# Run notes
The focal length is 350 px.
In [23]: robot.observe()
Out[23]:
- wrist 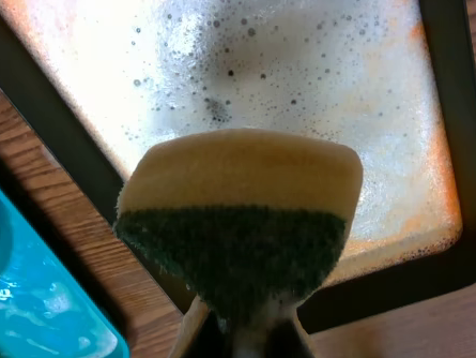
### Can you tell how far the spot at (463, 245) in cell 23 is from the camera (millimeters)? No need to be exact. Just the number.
212

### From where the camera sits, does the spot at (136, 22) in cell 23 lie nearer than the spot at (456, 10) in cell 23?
no

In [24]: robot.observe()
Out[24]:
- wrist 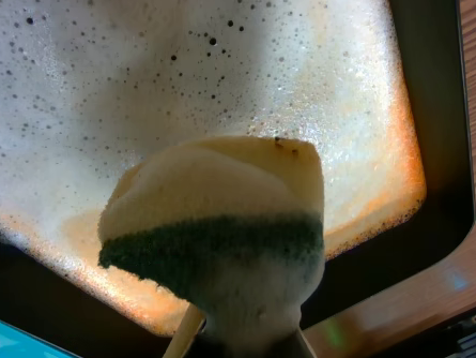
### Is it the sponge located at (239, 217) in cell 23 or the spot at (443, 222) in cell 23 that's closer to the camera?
sponge located at (239, 217) in cell 23

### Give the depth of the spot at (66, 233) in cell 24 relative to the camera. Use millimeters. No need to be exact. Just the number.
152

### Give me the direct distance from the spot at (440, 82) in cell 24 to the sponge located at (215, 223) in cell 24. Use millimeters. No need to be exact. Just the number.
103

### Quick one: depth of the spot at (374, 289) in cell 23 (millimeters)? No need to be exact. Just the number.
223

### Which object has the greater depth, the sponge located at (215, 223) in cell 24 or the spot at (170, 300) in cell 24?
spot at (170, 300) in cell 24

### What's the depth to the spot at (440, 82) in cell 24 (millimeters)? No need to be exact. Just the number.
122

